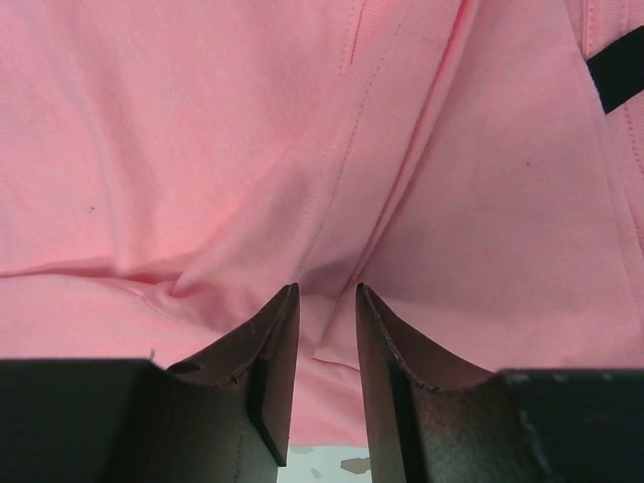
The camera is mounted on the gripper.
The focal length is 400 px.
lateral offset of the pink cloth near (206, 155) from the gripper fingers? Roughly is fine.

About 2 inches to the left.

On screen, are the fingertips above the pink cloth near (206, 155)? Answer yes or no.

No.

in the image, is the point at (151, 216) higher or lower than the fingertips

The point at (151, 216) is higher in the image.

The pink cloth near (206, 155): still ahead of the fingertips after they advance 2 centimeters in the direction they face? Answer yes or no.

Yes.

